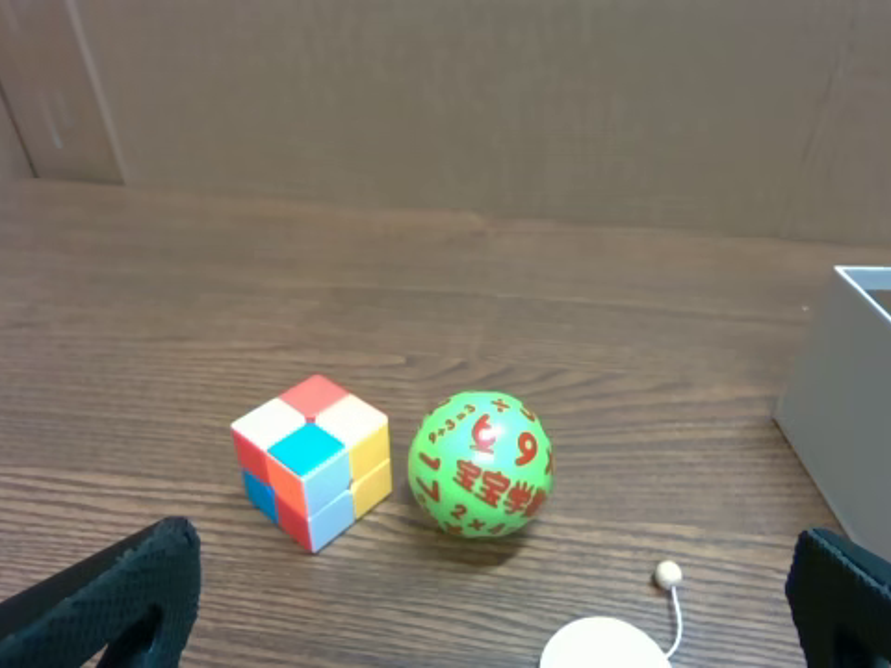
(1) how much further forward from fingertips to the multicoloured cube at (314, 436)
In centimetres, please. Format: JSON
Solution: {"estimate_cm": 14}
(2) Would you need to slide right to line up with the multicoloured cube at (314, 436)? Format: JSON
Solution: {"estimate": false}
